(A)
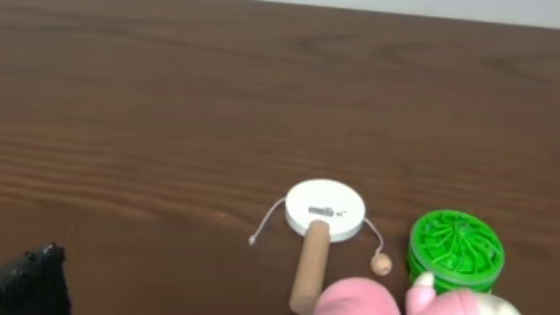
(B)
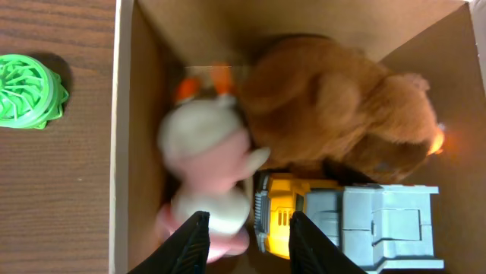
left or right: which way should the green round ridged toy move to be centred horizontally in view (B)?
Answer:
right
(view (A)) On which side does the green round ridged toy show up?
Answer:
right
